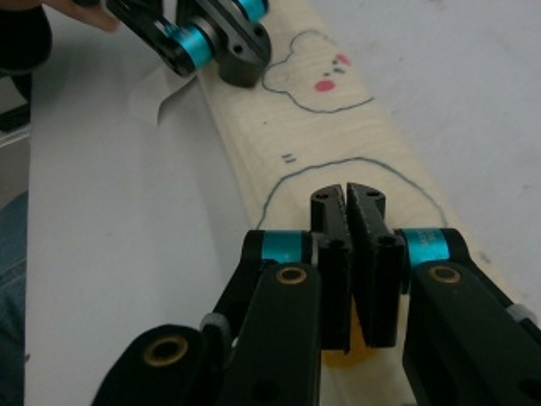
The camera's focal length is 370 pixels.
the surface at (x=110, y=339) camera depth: 16 cm
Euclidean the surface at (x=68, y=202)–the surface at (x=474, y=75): 22 cm
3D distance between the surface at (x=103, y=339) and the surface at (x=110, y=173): 9 cm
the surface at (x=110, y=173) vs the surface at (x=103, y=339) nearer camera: the surface at (x=103, y=339)
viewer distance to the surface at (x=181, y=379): 5 cm
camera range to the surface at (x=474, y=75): 17 cm
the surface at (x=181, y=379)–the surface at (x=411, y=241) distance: 5 cm
